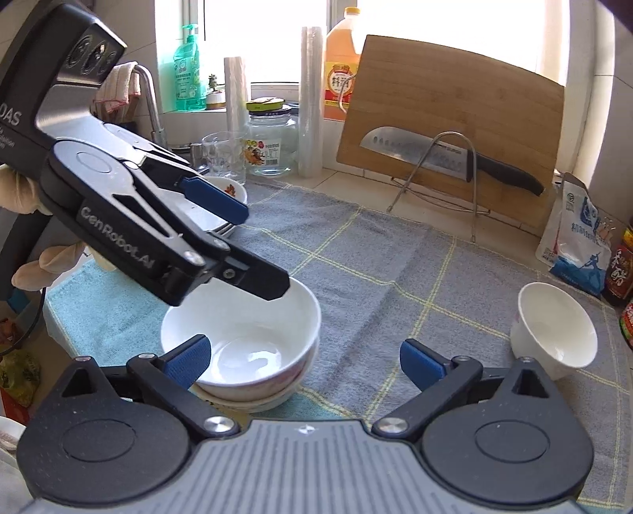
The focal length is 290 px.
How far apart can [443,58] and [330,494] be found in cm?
53.3

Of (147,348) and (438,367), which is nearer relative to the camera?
(438,367)

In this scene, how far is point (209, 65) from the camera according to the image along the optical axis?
66.8cm

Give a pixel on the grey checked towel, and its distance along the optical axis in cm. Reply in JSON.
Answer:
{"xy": [376, 257], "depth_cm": 36.4}

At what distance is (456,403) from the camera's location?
2.72 inches

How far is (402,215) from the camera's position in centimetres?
44.7

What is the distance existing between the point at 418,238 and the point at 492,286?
125mm

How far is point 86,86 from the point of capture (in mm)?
105

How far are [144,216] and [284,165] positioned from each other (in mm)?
502

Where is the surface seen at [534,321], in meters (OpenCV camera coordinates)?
(0.254, 0.056, 0.253)

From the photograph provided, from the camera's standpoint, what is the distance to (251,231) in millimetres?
397

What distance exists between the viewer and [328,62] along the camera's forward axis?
466 mm

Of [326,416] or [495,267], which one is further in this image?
[495,267]

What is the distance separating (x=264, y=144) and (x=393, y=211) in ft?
0.875

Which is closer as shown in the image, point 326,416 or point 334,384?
point 326,416

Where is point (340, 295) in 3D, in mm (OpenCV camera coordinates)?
(37, 26, 313)

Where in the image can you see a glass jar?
[273,145]

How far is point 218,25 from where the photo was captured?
63.8cm

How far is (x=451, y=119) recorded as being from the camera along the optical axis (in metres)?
0.369
